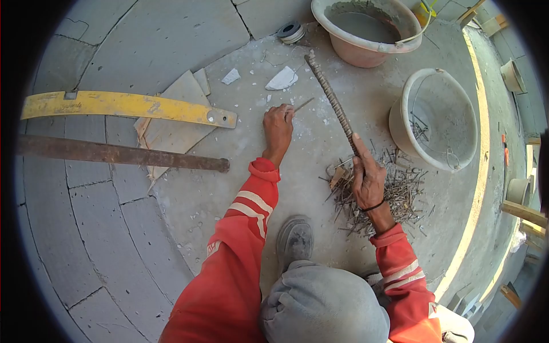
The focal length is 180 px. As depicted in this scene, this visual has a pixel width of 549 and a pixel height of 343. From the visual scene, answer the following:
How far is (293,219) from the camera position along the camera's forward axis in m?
0.494

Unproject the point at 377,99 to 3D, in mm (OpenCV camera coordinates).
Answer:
(295, -235, 462)

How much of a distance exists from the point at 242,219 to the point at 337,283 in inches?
8.65

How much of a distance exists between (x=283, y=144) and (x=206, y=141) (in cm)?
28.1

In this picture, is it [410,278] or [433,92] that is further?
[433,92]

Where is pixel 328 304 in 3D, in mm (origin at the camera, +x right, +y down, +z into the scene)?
(36, 108, 111)

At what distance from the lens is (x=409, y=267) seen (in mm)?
257

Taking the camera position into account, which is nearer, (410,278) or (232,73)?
(410,278)

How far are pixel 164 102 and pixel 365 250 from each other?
732 millimetres

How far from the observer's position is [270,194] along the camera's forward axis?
0.392 m

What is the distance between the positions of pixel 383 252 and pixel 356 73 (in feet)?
1.690

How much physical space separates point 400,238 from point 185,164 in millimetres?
523

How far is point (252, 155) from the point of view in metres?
0.526

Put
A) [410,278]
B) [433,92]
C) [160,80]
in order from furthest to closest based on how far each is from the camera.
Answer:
[160,80] → [433,92] → [410,278]

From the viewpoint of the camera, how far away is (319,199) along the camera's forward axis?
1.688ft

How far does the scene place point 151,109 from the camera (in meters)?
0.293

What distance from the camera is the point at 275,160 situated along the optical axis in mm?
425

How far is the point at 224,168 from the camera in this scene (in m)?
0.513

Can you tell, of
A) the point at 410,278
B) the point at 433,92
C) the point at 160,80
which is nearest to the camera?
the point at 410,278

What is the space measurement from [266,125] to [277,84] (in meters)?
0.145

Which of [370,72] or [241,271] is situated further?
[370,72]

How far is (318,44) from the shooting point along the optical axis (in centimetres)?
46.5

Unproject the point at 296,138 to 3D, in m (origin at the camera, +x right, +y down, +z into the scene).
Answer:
(0.037, -0.102, 0.504)
